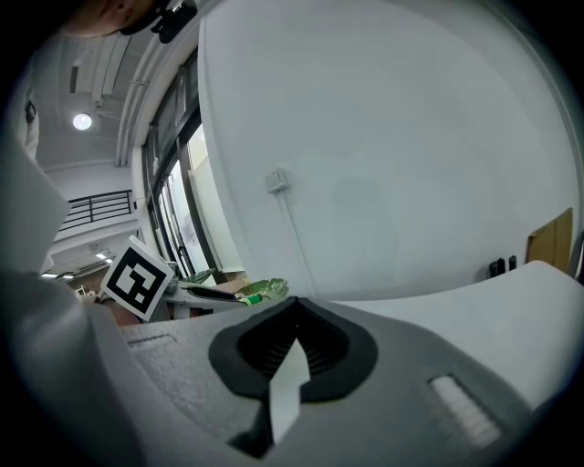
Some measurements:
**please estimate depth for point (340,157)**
about 43.5 cm

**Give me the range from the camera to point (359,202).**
about 44.3 cm

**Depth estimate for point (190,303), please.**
about 14.4 cm

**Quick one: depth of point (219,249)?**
about 140.3 cm

